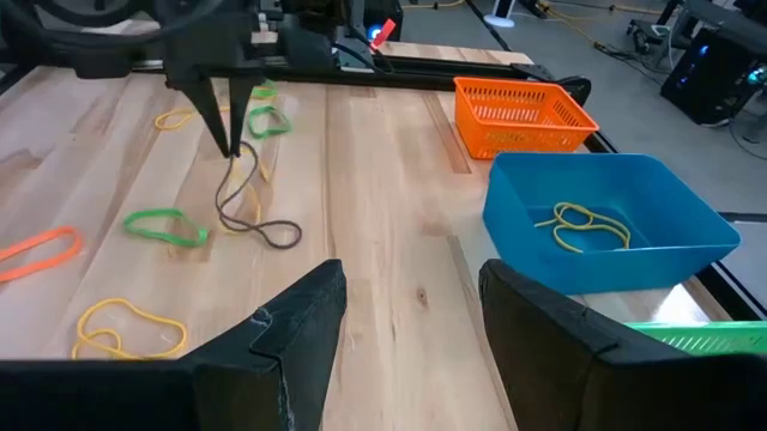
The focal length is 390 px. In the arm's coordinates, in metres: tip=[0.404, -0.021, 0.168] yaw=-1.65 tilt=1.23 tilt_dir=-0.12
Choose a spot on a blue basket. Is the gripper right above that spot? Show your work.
Blue basket: at (624, 186)
Going straight down, the gripper lands: below the image
Gap right in the image ≈ 0.266 m
Gap up in the image ≈ 0.262 m
Image right, in the arm's axes = (cos(yaw), sin(yaw)) = (cos(-1.65), sin(-1.65)) = (-0.079, -0.997)
Image up, in the arm's axes = (-sin(yaw), cos(yaw)) = (0.997, -0.079)
Move = gap right · image right + gap up · image up = 0.266 · (-0.079, -0.997) + 0.262 · (0.997, -0.079) = (0.240, -0.286) m
Target = tip + move = (0.404, -0.021) + (0.240, -0.286) = (0.644, -0.307) m
Length of the move = √(0.240² + (-0.286)²) = 0.373 m
Lined up (within 0.02 m)? 0.373 ≥ 0.02, so no
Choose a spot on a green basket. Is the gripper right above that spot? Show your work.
Green basket: at (717, 337)
Going straight down, the gripper lands: below the image
Gap right in the image ≈ 0.234 m
Gap up in the image ≈ 0.074 m
Image right, in the arm's axes = (cos(yaw), sin(yaw)) = (cos(-1.65), sin(-1.65)) = (-0.079, -0.997)
Image up, in the arm's axes = (-sin(yaw), cos(yaw)) = (0.997, -0.079)
Move = gap right · image right + gap up · image up = 0.234 · (-0.079, -0.997) + 0.074 · (0.997, -0.079) = (0.055, -0.239) m
Target = tip + move = (0.404, -0.021) + (0.055, -0.239) = (0.459, -0.260) m
Length of the move = √(0.055² + (-0.239)²) = 0.245 m
Lined up (within 0.02 m)? 0.245 ≥ 0.02, so no
